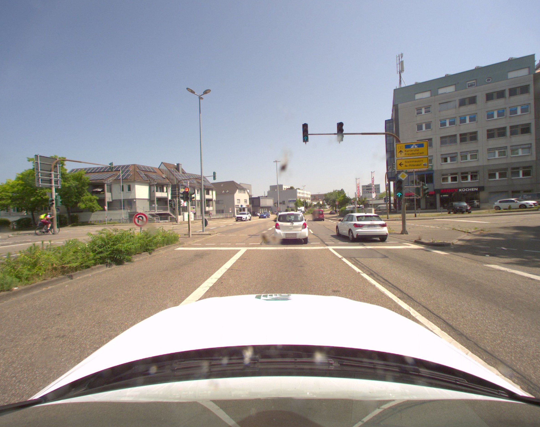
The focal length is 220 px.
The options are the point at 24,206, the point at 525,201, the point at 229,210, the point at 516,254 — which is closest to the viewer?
the point at 516,254

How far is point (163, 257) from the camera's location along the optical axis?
7973mm

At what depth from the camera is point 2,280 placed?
4349 mm

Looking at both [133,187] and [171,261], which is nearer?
[171,261]

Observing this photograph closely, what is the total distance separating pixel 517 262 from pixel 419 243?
3.90 m

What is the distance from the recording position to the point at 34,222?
40451mm

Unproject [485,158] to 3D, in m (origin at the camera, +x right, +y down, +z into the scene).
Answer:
(34.76, -8.77, 35.65)

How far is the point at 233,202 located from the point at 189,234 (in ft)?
189

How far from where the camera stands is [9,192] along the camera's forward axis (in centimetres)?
3688

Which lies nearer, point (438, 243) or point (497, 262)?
point (497, 262)

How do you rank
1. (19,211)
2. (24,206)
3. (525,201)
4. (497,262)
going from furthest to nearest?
(19,211)
(24,206)
(525,201)
(497,262)

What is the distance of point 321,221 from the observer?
30902mm

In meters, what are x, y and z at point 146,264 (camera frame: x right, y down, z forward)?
(-3.83, 1.55, 6.91)

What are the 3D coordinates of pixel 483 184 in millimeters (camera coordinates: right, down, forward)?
(34614, -4609, 35918)

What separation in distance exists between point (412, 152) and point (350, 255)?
9583 mm

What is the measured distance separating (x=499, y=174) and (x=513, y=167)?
1943 mm

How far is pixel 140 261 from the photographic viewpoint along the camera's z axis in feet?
23.9

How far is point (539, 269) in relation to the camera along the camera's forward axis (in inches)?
215

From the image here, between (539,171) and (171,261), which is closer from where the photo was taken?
(171,261)

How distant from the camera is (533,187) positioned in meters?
33.3

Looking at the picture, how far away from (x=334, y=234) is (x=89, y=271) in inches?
498

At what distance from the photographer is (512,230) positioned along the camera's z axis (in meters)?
13.8

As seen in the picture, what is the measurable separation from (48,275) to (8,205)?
4855 cm
